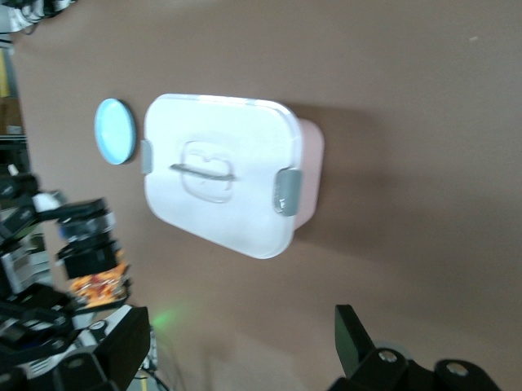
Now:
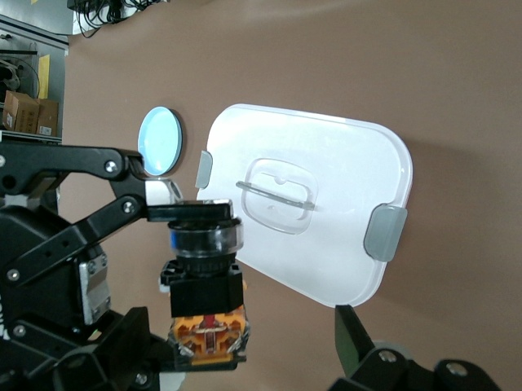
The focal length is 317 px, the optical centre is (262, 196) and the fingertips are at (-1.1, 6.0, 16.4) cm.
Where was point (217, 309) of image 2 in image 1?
[97, 270]
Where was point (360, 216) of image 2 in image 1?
[268, 181]
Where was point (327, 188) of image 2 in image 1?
[241, 161]
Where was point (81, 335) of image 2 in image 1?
[17, 300]
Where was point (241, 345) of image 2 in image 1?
[120, 291]
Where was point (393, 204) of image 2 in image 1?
[291, 168]
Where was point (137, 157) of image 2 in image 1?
[29, 176]
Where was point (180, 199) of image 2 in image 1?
[64, 203]
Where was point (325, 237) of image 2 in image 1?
[246, 202]
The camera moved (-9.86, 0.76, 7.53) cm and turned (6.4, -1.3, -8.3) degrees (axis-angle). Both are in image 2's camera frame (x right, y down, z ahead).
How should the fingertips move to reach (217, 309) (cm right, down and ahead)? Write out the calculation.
Same point in image 1: (97, 270)
Lens distortion: small
Without the rotation = (97, 270) rotated by (-6.4, 1.3, 8.3) degrees = (90, 282)
Parallax in x = 90 - 217 = -127 px
Pixels from centre = 90 - 262 = -172 px
Depth = (focal length * move right - pixels from centre * move ahead) / parallax = (317 * (-9.86) - (-172) * 7.53) / (-127) = (-3125.62 - (-1295.16)) / (-127) = -1830.46 / (-127) = 14.4 cm
Right of the camera = (x - centre x) * depth / focal length = (217 - 262) * 14.4 / 317 = -2.0 cm
Down from the camera = (y - centre y) * depth / focal length = (309 - 196) * 14.4 / 317 = 5.1 cm
Offset = (right, down, depth) - fingertips = (-2.0, 5.1, 14.4) - (-1.1, 6.0, 16.4) = (-0.9, -0.9, -2.0) cm
Between the fingers? maybe
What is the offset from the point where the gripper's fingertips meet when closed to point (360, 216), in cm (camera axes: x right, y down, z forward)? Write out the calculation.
Same point in image 1: (268, 181)
Lens distortion: small
Without the rotation = (268, 181) rotated by (-6.4, 1.3, 8.3) degrees = (275, 218)
Parallax in x = 275 - 360 = -85 px
Pixels from centre = 275 - 262 = 13 px
Depth = (focal length * move right - pixels from centre * move ahead) / parallax = (317 * (-9.86) - 13 * 7.53) / (-85) = (-3125.62 - 97.89) / (-85) = -3223.51 / (-85) = 37.9 cm
Right of the camera = (x - centre x) * depth / focal length = (360 - 262) * 37.9 / 317 = 11.7 cm
Down from the camera = (y - centre y) * depth / focal length = (216 - 196) * 37.9 / 317 = 2.4 cm
Offset = (right, down, depth) - fingertips = (11.7, 2.4, 37.9) - (-1.1, 6.0, 16.4) = (12.8, -3.6, 21.5) cm
Between the fingers? no
